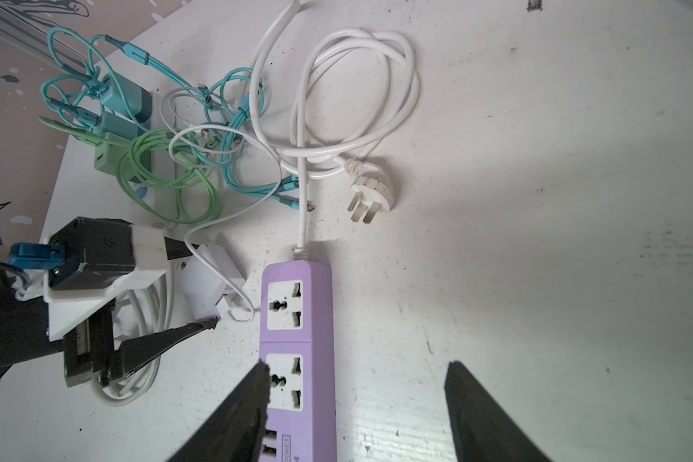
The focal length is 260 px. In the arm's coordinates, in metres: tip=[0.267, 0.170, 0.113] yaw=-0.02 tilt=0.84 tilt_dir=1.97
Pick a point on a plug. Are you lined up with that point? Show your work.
Plug: pixel (372, 191)
Going straight down, the gripper lands at: (417, 339)
Offset right in the image ≈ -0.019 m
Offset up in the image ≈ 0.097 m
Image right, in the arm's axes = (cos(yaw), sin(yaw)) = (cos(-0.02), sin(-0.02)) = (1.000, -0.020)
Image up, in the arm's axes = (-sin(yaw), cos(yaw)) = (0.020, 1.000)
Move = offset right × image right + offset up × image up = -0.019 × (1.000, -0.020) + 0.097 × (0.020, 1.000) = (-0.017, 0.097) m
Target = tip + move = (0.267, 0.170) + (-0.017, 0.097) = (0.250, 0.267) m
Length of the move = √((-0.017)² + 0.097²) = 0.098 m
Lined up (within 0.02 m)? 0.098 ≥ 0.02, so no
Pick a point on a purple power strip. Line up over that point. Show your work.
Purple power strip: pixel (296, 327)
Going straight down, the gripper lands at: (417, 339)
Offset right in the image ≈ -0.082 m
Offset up in the image ≈ 0.007 m
Image right, in the arm's axes = (cos(yaw), sin(yaw)) = (cos(-0.02), sin(-0.02)) = (1.000, -0.020)
Image up, in the arm's axes = (-sin(yaw), cos(yaw)) = (0.020, 1.000)
Move = offset right × image right + offset up × image up = -0.082 × (1.000, -0.020) + 0.007 × (0.020, 1.000) = (-0.082, 0.009) m
Target = tip + move = (0.267, 0.170) + (-0.082, 0.009) = (0.185, 0.179) m
Length of the move = √((-0.082)² + 0.009²) = 0.082 m
Already lined up (within 0.02 m)? 0.082 ≥ 0.02, so no
